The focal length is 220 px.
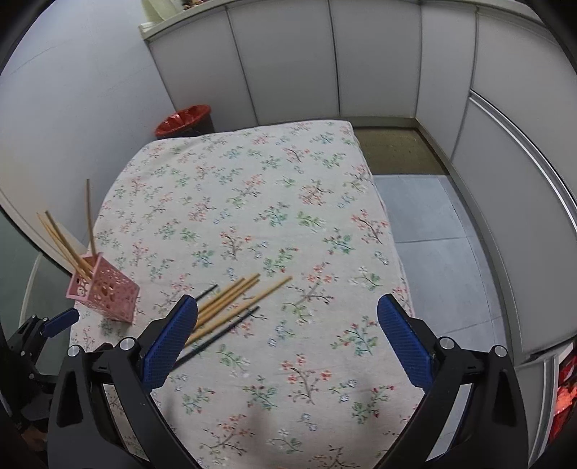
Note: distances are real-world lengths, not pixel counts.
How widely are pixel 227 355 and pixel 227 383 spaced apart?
0.035 meters

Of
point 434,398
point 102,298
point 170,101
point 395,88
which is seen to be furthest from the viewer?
point 170,101

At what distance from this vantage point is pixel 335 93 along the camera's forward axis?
83.6cm

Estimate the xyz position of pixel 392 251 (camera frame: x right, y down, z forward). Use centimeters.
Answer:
(13.6, 2.1, 26.7)

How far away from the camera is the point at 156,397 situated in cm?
19.7

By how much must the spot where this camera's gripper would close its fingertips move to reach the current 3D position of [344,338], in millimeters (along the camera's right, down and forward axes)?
(60, 75, 90)

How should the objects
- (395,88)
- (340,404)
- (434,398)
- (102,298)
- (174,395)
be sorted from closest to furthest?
(434,398) < (340,404) < (174,395) < (102,298) < (395,88)

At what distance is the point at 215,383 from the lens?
20.8 centimetres

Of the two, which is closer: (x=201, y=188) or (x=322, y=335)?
(x=322, y=335)

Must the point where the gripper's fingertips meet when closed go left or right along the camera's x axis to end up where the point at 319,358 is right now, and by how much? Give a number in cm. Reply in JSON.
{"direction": "right", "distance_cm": 3.2}

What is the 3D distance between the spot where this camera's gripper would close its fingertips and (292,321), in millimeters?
128

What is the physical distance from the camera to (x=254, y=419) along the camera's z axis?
17.8 centimetres

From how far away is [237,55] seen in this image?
68.6 cm

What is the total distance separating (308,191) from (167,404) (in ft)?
1.252

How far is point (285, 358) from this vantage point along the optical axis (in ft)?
0.712

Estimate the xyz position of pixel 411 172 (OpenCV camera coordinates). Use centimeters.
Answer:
(49.9, -25.7, 77.5)

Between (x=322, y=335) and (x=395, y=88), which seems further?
(x=395, y=88)

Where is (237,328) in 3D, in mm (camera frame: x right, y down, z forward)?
(-61, 112, 247)

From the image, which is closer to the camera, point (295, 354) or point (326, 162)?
point (295, 354)

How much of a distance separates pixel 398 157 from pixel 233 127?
0.797m

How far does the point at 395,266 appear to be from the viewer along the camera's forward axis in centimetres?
25.4

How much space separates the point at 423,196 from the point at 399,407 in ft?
2.421

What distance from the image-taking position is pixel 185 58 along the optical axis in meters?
0.663

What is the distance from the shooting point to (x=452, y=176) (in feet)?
2.240

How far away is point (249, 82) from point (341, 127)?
626mm

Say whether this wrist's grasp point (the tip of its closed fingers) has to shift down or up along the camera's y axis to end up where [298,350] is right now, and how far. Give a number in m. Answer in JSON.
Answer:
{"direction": "down", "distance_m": 0.089}

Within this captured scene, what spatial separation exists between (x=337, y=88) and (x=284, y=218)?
82.3 cm
